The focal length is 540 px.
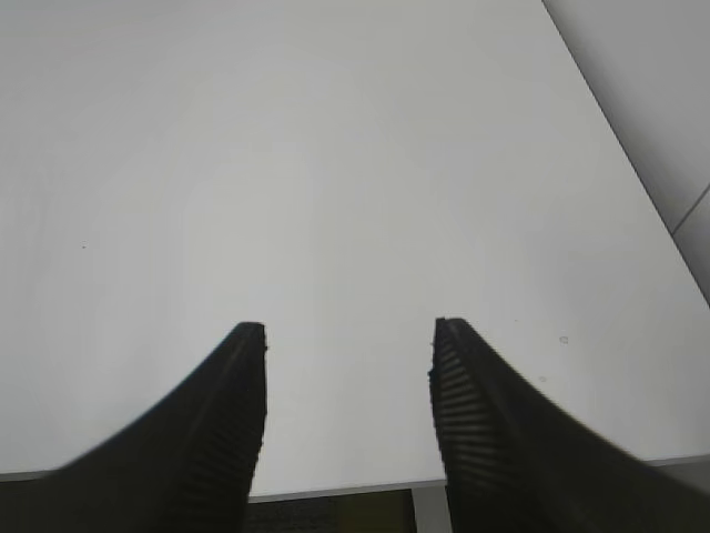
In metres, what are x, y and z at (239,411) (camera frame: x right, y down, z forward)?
(-0.021, 0.029, 0.094)

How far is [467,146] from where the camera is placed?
1.575 feet

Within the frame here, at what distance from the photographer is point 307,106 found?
508 mm

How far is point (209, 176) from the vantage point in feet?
1.48

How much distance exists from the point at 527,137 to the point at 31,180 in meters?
0.42

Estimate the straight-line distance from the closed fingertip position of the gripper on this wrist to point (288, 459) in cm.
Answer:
22.5

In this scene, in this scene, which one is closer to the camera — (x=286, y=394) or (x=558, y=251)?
(x=286, y=394)

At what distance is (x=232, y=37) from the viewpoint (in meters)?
0.57

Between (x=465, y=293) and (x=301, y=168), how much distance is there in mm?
175

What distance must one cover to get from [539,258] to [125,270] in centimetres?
30.4

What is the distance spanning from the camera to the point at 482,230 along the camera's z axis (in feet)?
1.39

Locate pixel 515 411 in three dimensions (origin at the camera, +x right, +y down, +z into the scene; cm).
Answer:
(2.4, 2.5, 8.2)

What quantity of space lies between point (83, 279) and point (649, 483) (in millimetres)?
395

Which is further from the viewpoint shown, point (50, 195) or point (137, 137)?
point (137, 137)

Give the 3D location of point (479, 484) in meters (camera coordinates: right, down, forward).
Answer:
(0.020, 0.039, 0.089)

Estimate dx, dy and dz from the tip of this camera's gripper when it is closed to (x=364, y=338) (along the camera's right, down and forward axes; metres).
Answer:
(0.005, 0.037, 0.245)

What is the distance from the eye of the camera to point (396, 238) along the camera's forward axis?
0.42 metres

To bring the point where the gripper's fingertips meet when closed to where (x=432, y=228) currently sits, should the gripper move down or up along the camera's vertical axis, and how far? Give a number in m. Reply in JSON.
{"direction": "up", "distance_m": 0.039}

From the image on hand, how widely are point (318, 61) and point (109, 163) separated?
0.22 m

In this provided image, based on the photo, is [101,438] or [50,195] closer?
[101,438]

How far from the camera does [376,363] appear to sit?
356 millimetres

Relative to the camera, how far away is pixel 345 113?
50.2 centimetres

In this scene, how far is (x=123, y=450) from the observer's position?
0.07 meters

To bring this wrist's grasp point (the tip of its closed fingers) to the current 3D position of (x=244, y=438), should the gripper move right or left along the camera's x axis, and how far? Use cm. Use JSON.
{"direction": "left", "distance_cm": 1.9}

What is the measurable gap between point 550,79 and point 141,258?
411 millimetres

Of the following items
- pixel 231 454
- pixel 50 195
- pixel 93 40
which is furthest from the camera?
pixel 93 40

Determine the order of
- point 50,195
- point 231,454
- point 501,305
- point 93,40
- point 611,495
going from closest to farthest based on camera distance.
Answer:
point 611,495 → point 231,454 → point 501,305 → point 50,195 → point 93,40
